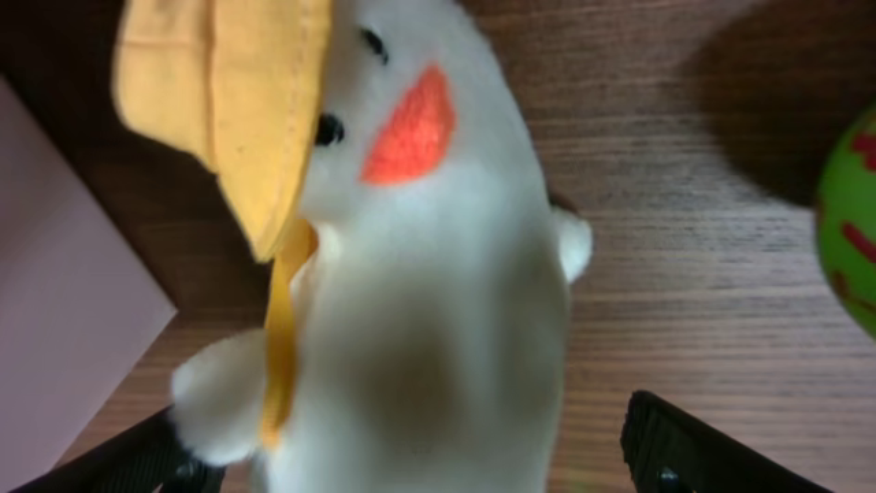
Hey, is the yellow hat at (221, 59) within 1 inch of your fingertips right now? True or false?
false
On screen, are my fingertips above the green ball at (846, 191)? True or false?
false
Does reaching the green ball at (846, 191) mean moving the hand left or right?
right
